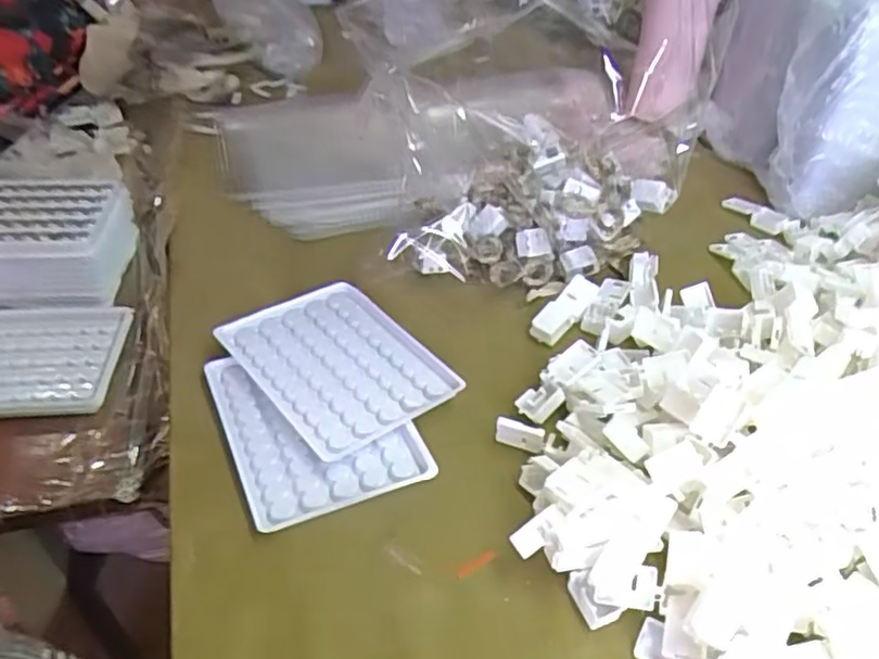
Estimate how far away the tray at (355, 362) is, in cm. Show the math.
Edges: (215, 330), (465, 385)
True size ~ 15.2 cm
Apparent size = sqrt((465 - 215)**2 + (385 - 330)**2) = 256 px
Focal length ~ 710 px
Distance from the camera = focal length * true size / apparent size = 710 * 15.2 / 256 = 42.2 cm
